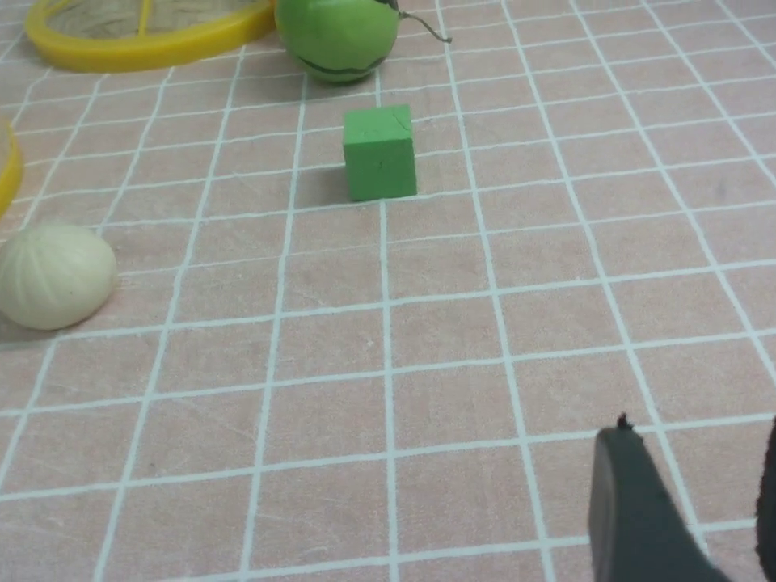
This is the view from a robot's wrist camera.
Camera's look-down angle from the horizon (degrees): 42 deg
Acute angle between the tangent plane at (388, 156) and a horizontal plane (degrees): 89 deg
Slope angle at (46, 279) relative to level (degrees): 45 deg
